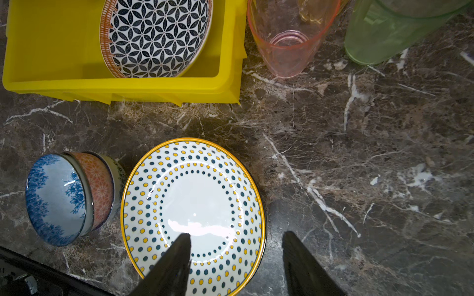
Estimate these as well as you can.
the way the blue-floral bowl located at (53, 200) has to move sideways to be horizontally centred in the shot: right.
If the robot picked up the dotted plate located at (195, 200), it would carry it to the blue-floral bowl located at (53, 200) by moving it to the left in the frame.
